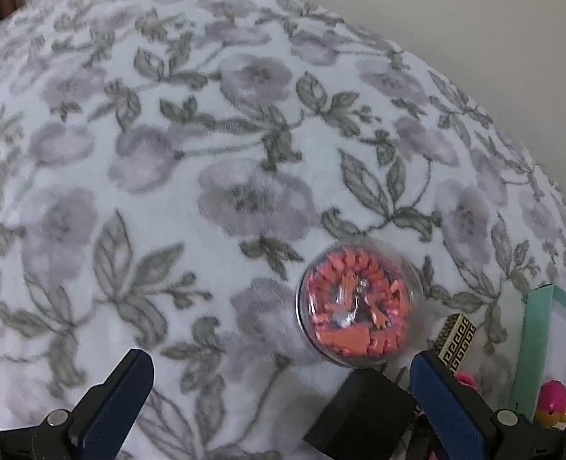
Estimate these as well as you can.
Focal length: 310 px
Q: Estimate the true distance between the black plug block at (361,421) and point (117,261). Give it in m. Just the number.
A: 0.157
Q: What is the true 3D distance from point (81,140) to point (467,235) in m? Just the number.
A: 0.304
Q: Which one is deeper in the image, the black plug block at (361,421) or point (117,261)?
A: point (117,261)
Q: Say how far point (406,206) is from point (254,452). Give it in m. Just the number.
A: 0.190
